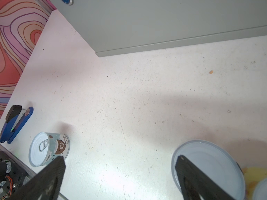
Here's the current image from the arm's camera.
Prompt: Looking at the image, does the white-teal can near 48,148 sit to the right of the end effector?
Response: no

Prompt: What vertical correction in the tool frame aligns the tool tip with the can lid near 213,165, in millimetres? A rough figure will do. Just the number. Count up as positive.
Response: -51

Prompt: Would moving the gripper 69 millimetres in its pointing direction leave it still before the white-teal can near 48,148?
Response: yes

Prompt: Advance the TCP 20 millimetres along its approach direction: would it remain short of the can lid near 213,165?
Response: yes

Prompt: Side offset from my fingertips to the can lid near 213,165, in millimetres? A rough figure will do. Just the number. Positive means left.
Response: -118

